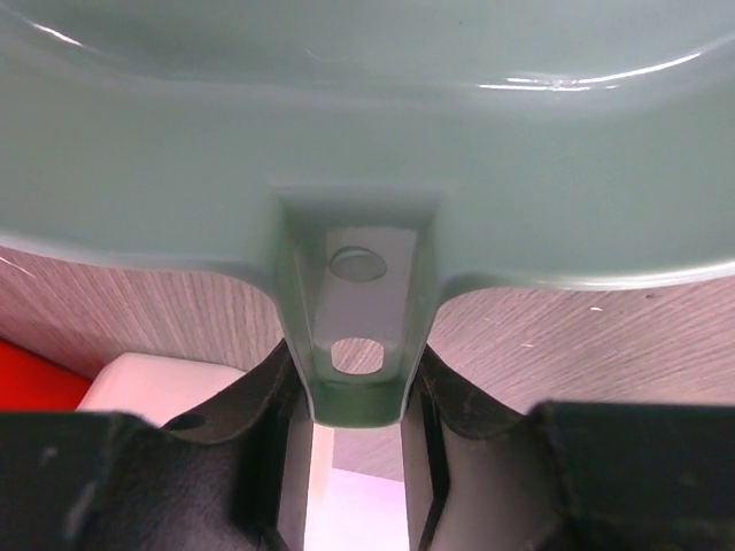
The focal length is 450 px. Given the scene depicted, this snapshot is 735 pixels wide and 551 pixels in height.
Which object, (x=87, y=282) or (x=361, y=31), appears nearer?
(x=361, y=31)

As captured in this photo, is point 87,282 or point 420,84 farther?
point 87,282

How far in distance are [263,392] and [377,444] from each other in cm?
32.2

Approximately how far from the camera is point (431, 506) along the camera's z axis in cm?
7.1

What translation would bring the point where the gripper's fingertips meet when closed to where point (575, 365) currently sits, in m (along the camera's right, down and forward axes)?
(0.083, 0.016, 0.024)

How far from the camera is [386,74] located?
0.07 metres

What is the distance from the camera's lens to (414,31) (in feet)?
0.23

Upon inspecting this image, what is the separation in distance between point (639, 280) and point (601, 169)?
19 millimetres

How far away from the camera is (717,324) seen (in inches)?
5.14

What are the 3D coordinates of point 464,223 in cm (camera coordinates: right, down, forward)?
(1.4, -0.8, 6.6)

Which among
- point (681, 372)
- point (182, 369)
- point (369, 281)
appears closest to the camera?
point (369, 281)

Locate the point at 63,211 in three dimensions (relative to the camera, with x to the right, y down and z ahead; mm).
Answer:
(-43, -9, 62)

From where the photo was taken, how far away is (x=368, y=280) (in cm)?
8.5

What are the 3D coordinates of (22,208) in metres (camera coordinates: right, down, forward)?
(-0.048, -0.010, 0.061)

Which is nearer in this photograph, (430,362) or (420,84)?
(420,84)

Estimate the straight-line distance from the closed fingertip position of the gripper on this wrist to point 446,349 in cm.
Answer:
4.6

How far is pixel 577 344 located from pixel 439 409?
0.10m

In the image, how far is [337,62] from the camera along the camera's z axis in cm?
7.4

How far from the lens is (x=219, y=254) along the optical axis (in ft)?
0.20

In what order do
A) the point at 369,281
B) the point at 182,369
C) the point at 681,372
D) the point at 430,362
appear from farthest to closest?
the point at 182,369 → the point at 681,372 → the point at 430,362 → the point at 369,281

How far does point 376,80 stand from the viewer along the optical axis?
7.6 centimetres

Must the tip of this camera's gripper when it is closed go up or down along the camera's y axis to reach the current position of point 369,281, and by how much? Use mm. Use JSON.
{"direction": "up", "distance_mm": 18}

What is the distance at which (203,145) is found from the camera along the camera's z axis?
0.07 metres

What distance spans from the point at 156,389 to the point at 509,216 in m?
0.22

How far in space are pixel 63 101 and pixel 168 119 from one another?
0.056 ft

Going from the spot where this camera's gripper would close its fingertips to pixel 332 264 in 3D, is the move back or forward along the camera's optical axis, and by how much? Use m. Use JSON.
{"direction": "back", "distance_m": 0.068}

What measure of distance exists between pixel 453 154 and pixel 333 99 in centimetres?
2.3
